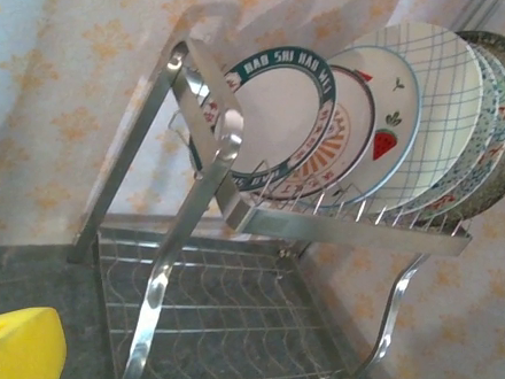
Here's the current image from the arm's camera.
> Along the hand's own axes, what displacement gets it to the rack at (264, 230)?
19 mm to the left, then 152 mm down, then 256 mm forward
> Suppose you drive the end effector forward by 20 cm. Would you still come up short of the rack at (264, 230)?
Yes
